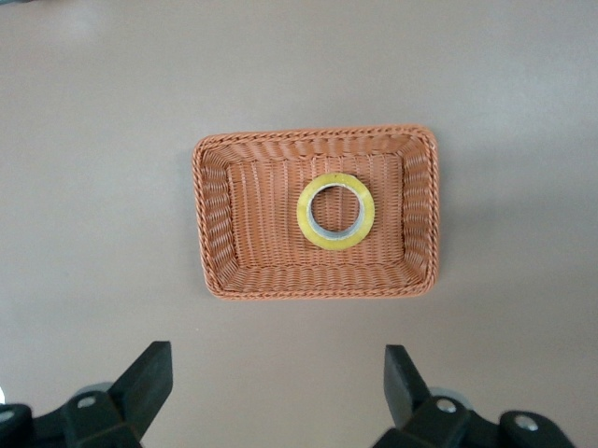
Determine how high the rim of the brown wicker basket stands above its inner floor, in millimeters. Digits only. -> 60
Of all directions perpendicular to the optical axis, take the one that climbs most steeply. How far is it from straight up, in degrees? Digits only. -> 80
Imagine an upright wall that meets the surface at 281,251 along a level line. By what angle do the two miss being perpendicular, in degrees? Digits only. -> 1
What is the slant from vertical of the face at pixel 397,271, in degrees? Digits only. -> 27
